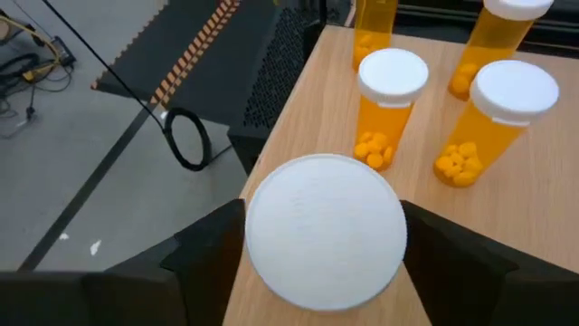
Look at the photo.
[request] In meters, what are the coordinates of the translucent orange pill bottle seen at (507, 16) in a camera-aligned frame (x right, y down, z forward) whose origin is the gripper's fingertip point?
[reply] [0.088, -0.087, 0.022]
